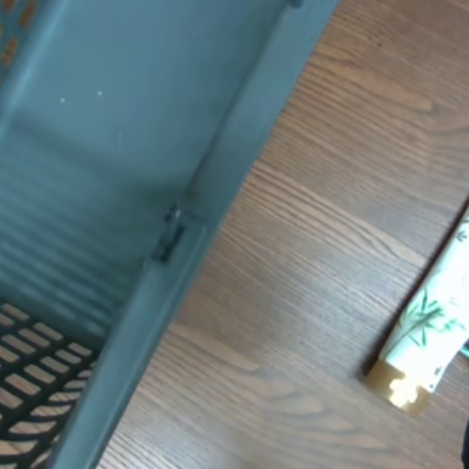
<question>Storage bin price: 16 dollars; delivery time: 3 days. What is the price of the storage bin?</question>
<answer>The storage bin's price is 16 dollars.</answer>
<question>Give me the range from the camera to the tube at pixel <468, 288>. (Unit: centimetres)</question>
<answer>38.3cm.</answer>
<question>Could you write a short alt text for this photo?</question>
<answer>A blue-grey plastic basket and a white tube with a leaf design and gold cap on a wooden surface.</answer>
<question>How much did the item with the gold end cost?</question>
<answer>Can't tell from the photo.</answer>
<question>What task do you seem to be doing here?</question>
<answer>I may be picking up the tube to put it in the basket, though the photo doesn't confirm it.</answer>
